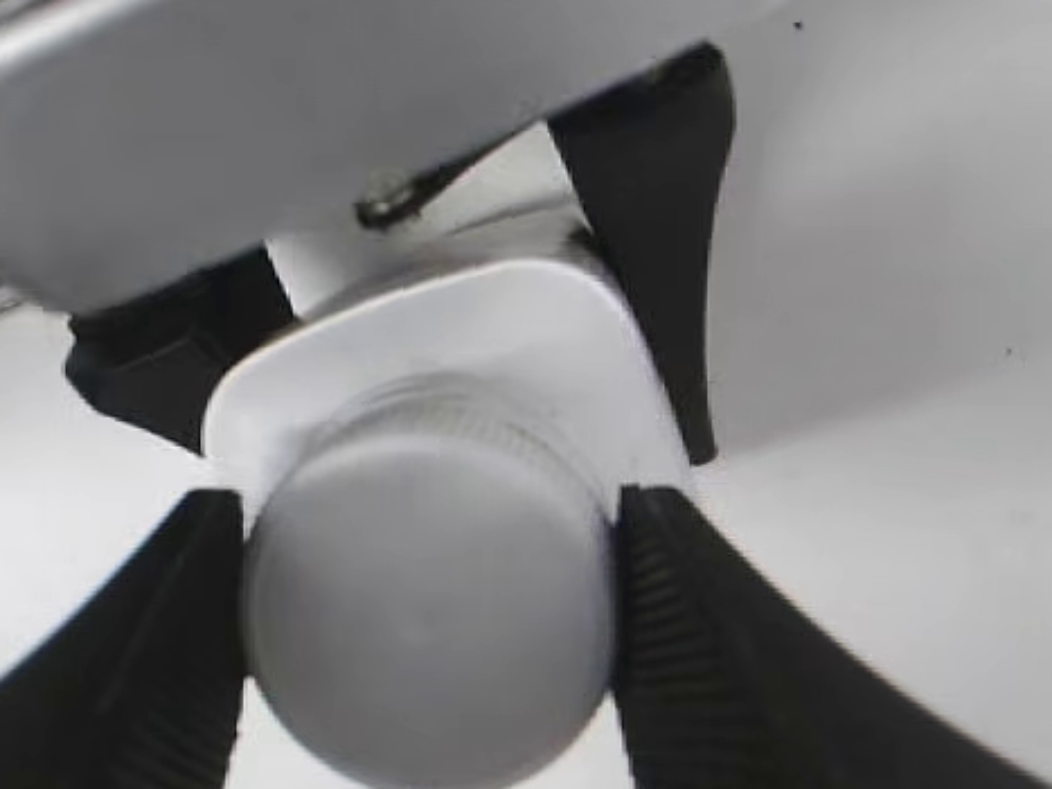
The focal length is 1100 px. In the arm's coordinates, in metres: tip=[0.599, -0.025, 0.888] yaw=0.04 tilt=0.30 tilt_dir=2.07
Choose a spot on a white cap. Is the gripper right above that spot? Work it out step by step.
White cap: pixel (429, 621)
Spot straight below the gripper: (434, 574)
Offset right in the image ≈ 0.002 m
Offset up in the image ≈ 0.004 m
Image right, in the arm's axes = (cos(yaw), sin(yaw)) = (cos(0.04), sin(0.04)) = (0.999, 0.040)
Image up, in the arm's axes = (-sin(yaw), cos(yaw)) = (-0.040, 0.999)
Move = offset right × image right + offset up × image up = 0.002 × (0.999, 0.040) + 0.004 × (-0.040, 0.999) = (0.002, 0.004) m
Target = tip + move = (0.599, -0.025) + (0.002, 0.004) = (0.601, -0.021) m
Distance to move = √(0.002² + 0.004²) = 0.004 m
Lined up (within 0.02 m)? 0.004 < 0.02, so yes
